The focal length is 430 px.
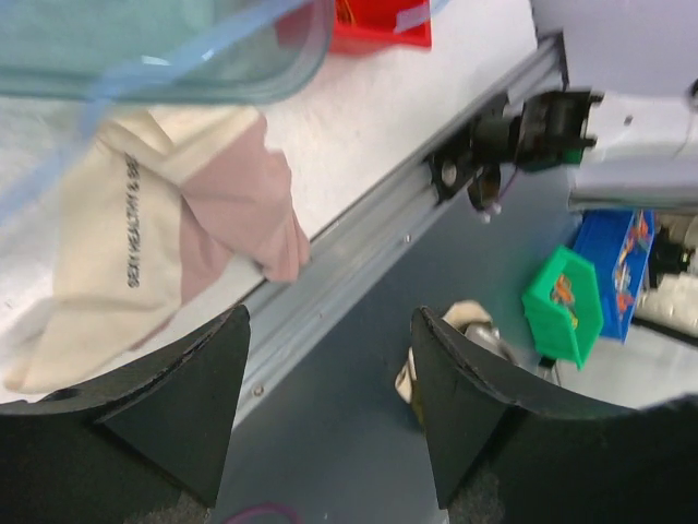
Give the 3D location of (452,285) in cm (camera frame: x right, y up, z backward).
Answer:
(14.2, -2.5, -57.8)

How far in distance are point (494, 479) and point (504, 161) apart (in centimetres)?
51.7

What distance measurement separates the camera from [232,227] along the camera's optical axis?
0.302m

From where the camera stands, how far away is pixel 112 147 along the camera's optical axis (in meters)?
0.288

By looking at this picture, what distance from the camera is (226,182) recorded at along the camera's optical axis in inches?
10.96

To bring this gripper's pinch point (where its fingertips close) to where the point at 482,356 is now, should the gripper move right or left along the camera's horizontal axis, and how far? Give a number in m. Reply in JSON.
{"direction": "right", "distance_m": 0.036}

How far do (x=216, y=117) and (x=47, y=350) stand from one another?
0.551 ft

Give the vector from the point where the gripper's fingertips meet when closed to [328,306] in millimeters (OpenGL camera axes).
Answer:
(-13, -23, -287)

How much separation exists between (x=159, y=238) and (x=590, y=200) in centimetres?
77.2

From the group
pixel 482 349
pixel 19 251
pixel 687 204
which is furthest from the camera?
pixel 687 204

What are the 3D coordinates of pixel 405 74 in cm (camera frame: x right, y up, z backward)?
(6.5, 21.2, -47.3)

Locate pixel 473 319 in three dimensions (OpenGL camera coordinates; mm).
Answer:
(171, -71, -578)

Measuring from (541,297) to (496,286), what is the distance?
83 millimetres

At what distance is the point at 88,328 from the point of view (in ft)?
0.875

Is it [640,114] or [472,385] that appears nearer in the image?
[472,385]

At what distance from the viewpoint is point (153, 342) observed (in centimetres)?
31.8

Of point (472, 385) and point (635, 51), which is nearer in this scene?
point (472, 385)

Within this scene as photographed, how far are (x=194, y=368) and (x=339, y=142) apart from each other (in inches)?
14.06

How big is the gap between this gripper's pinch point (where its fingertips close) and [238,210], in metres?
0.172

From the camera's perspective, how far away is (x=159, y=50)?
30.1 cm

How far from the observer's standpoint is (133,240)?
305 mm

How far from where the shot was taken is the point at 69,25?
26.5 cm

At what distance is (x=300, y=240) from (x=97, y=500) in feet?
1.065

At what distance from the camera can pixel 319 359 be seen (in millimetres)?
437

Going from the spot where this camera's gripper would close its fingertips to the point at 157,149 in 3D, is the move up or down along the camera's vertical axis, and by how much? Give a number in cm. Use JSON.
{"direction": "up", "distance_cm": 8.3}

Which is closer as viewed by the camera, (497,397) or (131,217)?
(497,397)

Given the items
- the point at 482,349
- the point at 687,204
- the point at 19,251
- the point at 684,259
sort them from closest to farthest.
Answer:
the point at 482,349 < the point at 19,251 < the point at 687,204 < the point at 684,259
